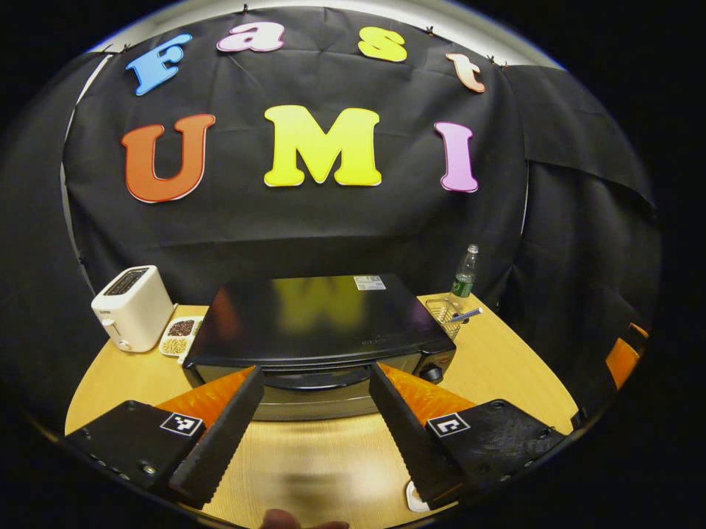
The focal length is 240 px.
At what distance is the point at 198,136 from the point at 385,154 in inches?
21.03

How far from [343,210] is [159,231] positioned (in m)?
0.536

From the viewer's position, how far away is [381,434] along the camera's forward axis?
0.273 meters

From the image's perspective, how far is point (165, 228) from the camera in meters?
0.491

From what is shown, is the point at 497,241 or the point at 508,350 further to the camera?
the point at 497,241

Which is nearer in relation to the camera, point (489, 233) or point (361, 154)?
point (361, 154)

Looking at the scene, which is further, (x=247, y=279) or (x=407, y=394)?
(x=247, y=279)

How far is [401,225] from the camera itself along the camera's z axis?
69.7cm

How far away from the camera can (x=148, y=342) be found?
0.334 metres

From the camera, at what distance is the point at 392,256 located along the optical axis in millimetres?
724

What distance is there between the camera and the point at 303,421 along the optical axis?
0.290 metres

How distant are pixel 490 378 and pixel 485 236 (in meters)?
0.612

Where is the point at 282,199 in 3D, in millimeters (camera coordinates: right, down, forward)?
(-182, -198, 581)

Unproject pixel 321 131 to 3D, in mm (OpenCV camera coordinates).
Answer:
(-75, -416, 547)

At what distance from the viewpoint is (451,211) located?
0.726 metres

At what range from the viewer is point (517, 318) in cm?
83.5

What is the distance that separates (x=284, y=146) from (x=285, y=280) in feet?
1.402
